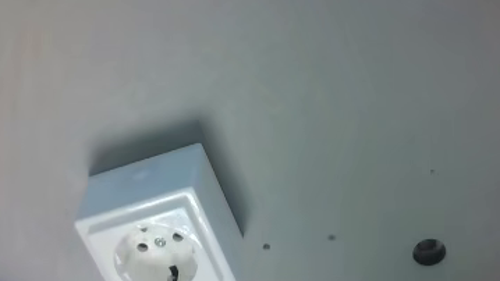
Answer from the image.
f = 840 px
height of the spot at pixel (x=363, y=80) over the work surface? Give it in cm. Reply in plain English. Relative to the work surface, the height of the spot at pixel (x=363, y=80) is 0.0 cm.
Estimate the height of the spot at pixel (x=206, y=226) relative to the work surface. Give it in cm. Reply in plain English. The spot at pixel (x=206, y=226) is 4.4 cm above the work surface.
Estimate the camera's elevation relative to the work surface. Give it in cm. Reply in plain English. The lens's height over the work surface is 36.2 cm.
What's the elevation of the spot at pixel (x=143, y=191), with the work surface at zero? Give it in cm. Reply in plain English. Measured up from the work surface, the spot at pixel (x=143, y=191) is at 3.1 cm.
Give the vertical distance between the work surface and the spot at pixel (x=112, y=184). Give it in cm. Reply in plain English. The spot at pixel (x=112, y=184) is 1.6 cm above the work surface.
